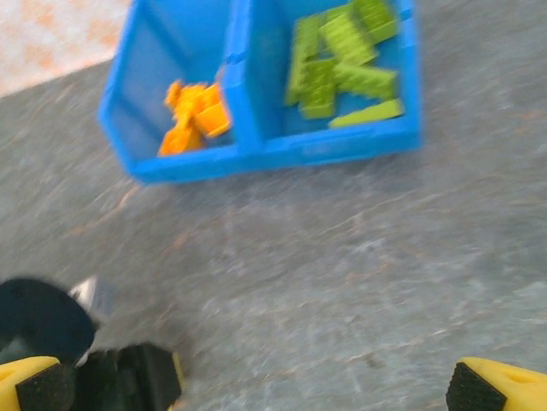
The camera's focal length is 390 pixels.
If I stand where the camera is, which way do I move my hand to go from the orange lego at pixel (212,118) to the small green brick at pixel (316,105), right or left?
right

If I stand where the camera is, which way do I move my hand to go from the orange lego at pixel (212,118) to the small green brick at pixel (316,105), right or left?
right

